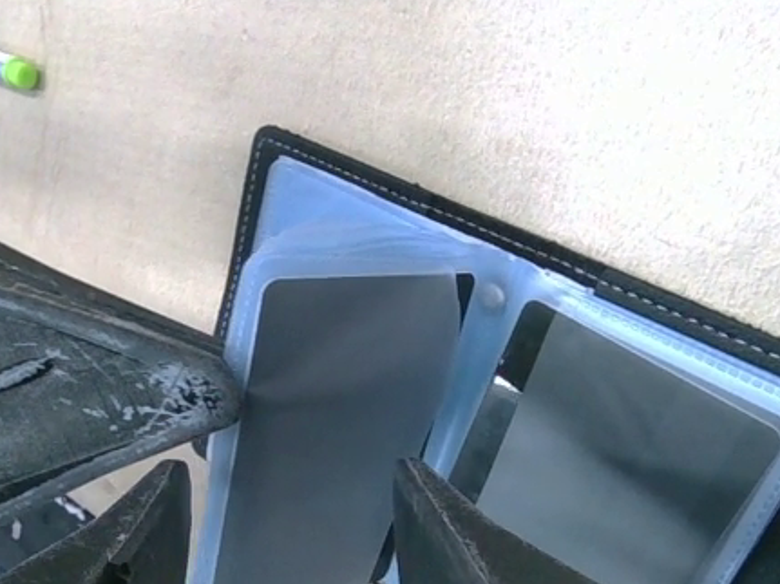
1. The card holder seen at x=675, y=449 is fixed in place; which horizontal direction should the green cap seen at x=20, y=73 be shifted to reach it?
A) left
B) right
B
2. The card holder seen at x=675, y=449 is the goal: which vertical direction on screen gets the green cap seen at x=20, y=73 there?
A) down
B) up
A
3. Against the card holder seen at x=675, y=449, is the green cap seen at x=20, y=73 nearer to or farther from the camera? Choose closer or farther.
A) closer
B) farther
B
